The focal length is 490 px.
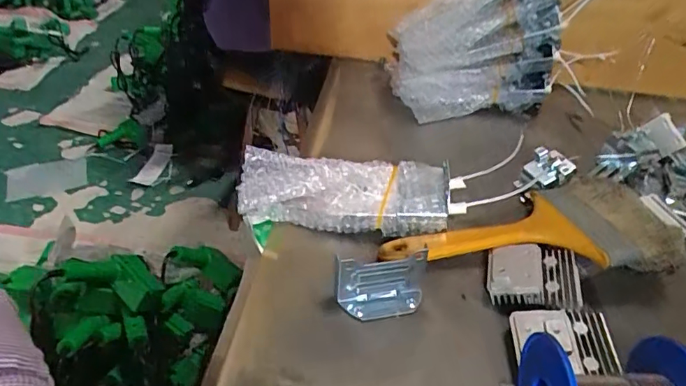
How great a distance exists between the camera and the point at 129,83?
160.8cm

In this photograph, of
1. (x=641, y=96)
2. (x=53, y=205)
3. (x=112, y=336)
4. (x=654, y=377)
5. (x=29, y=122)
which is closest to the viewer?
(x=654, y=377)

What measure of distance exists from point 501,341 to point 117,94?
1665 mm

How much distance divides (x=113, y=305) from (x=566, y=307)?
2.558ft

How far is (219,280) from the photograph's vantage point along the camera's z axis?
1001mm

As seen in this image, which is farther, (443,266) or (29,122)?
(29,122)

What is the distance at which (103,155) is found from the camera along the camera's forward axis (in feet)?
5.079

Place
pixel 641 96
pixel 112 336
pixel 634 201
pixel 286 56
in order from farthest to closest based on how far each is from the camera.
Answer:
1. pixel 112 336
2. pixel 286 56
3. pixel 641 96
4. pixel 634 201

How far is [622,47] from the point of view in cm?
54.1

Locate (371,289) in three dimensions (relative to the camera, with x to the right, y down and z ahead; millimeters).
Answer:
(18, 61, 314)

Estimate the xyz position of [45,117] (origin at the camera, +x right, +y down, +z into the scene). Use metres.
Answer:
(-0.977, -0.246, 1.615)

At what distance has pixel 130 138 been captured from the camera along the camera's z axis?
61.82 inches

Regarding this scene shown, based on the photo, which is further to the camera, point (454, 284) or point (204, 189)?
point (204, 189)

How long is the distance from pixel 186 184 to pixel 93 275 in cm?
67.3

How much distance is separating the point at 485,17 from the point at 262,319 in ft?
1.199

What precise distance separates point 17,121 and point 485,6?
1.654m

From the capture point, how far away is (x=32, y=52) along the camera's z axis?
5.405 feet

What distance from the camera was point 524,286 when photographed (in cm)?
31.2

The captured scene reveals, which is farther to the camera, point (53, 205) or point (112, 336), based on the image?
point (53, 205)

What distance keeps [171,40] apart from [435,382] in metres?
1.234

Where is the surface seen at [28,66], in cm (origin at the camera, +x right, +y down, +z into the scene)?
(-105.5, -42.4, 165.5)

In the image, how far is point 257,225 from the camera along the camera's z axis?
36.7cm

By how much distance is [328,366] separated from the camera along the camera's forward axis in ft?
0.923
